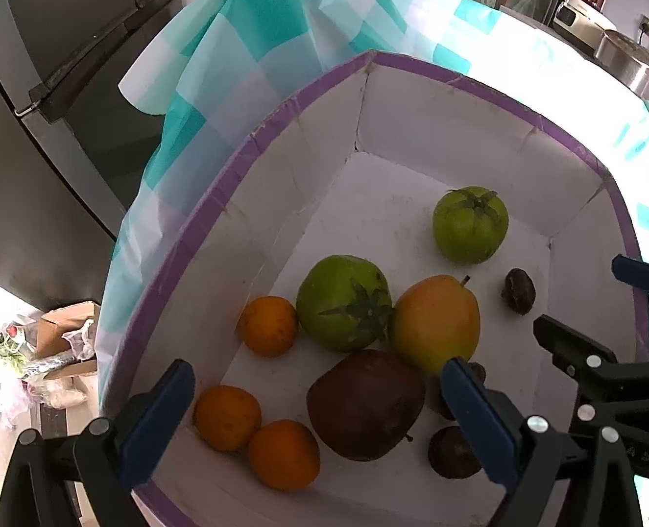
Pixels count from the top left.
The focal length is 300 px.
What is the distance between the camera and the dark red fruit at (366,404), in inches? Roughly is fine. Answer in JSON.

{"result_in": 5}

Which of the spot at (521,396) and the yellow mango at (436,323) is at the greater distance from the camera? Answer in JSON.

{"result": "spot at (521,396)"}

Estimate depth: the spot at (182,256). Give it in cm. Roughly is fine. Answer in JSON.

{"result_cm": 11}

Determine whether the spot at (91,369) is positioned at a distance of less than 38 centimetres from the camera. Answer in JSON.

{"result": false}

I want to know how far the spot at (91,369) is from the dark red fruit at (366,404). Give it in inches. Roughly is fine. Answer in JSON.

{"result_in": 36}

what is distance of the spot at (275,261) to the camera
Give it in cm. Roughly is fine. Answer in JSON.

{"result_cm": 22}

